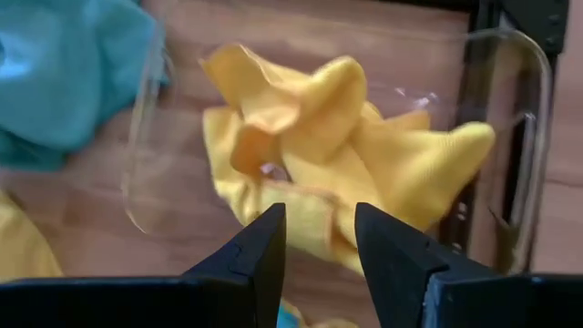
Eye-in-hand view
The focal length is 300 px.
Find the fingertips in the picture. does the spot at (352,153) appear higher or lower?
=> Higher.
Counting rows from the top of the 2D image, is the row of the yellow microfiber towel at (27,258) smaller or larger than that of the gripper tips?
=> Larger.
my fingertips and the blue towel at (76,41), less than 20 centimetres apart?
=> No.
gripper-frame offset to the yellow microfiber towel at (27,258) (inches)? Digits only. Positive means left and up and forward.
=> [10.3, -4.8, 5.1]
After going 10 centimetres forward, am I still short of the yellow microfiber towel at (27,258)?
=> Yes.
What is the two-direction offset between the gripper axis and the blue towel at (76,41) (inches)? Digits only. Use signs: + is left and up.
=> [8.6, 2.7]
